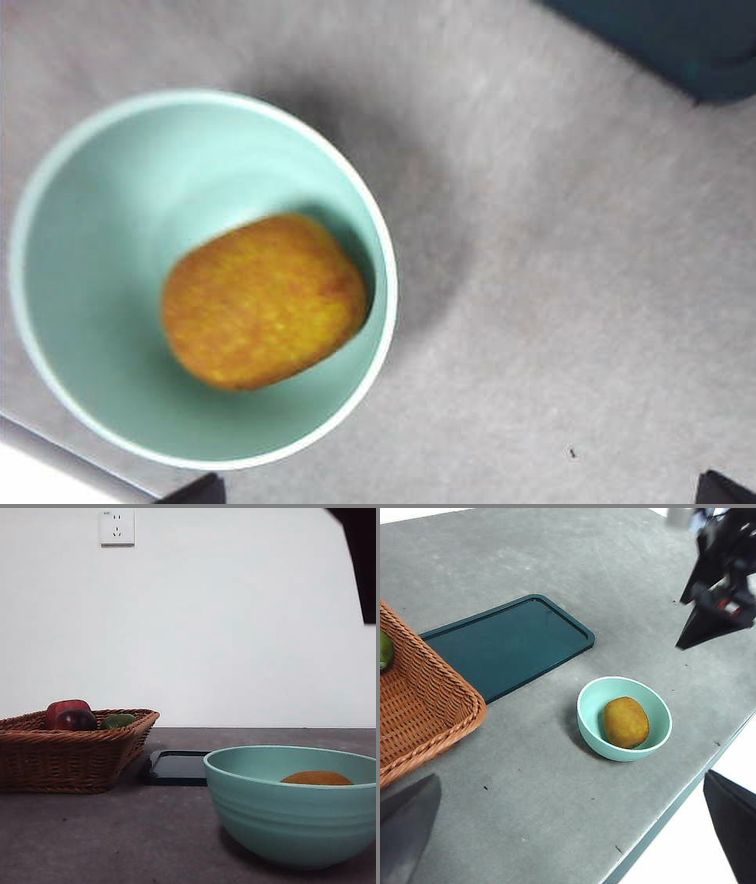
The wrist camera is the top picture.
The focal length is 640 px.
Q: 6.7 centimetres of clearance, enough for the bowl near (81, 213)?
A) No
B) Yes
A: A
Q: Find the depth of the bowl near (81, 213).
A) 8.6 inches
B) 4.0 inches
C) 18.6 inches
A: A
